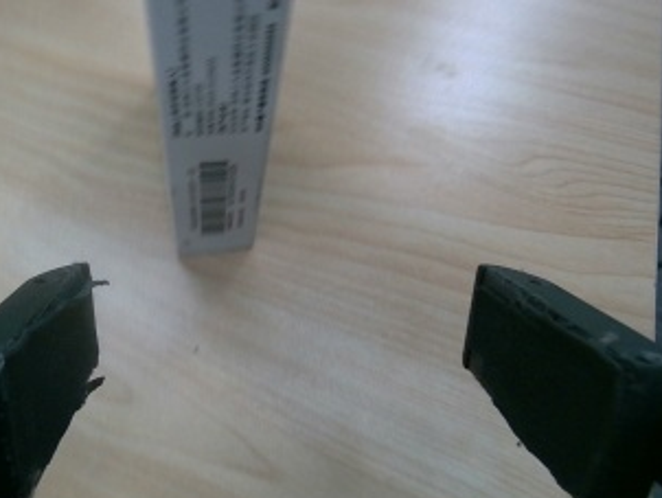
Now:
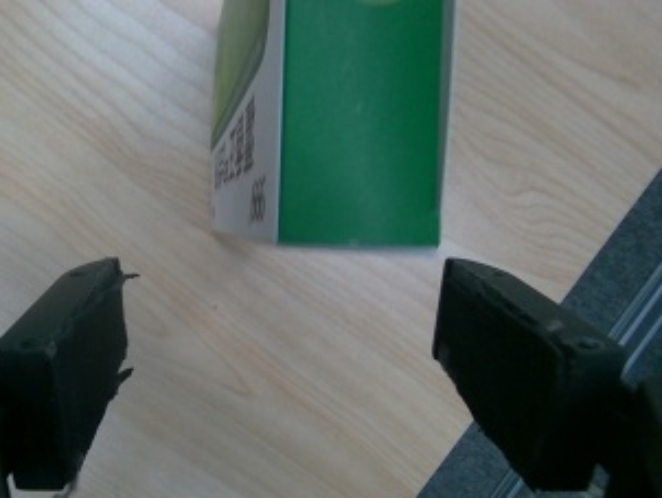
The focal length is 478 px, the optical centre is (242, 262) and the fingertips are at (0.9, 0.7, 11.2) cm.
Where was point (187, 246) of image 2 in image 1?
[149, 281]
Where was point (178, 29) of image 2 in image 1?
[119, 99]
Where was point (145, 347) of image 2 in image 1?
[103, 423]
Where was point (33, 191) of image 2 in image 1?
out of view
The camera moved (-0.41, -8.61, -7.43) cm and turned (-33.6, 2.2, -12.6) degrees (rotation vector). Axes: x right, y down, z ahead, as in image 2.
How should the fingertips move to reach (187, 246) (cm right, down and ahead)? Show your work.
In image 1: (149, 281)
Lens distortion: small
Without the rotation = (149, 281) rotated by (33.6, -2.2, 12.6) degrees = (144, -58)
Disparity in y = -58 - 246 = -304 px
Pixels from centre = -58 - 262 = -320 px
Depth = (focal length * move down - pixels from centre * move ahead) / disparity = (478 * (-8.61) - (-320) * (-7.43)) / (-304) = (-4115.58 - 2377.6) / (-304) = -6493.18 / (-304) = 21.4 cm
Right of the camera = (x - centre x) * depth / focal length = (187 - 242) * 21.4 / 478 = -2.5 cm
Down from the camera = (y - centre y) * depth / focal length = (246 - 262) * 21.4 / 478 = -0.7 cm
Offset = (right, down, depth) - fingertips = (-2.5, -0.7, 21.4) - (0.9, 0.7, 11.2) = (-3.4, -1.4, 10.2) cm
Between the fingers? no
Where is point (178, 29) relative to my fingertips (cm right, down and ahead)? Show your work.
In image 1: (119, 99)
Lens distortion: small
Without the rotation = (119, 99) rotated by (33.6, -2.2, 12.6) degrees = (126, -414)
Disparity in y = -414 - 29 = -443 px
Pixels from centre = -414 - 262 = -676 px
Depth = (focal length * move down - pixels from centre * move ahead) / disparity = (478 * (-8.61) - (-676) * (-7.43)) / (-443) = (-4115.58 - 5022.68) / (-443) = -9138.26 / (-443) = 20.6 cm
Right of the camera = (x - centre x) * depth / focal length = (178 - 242) * 20.6 / 478 = -2.8 cm
Down from the camera = (y - centre y) * depth / focal length = (29 - 262) * 20.6 / 478 = -10.0 cm
Offset = (right, down, depth) - fingertips = (-2.8, -10.0, 20.6) - (0.9, 0.7, 11.2) = (-3.7, -10.7, 9.4) cm
Between the fingers? no
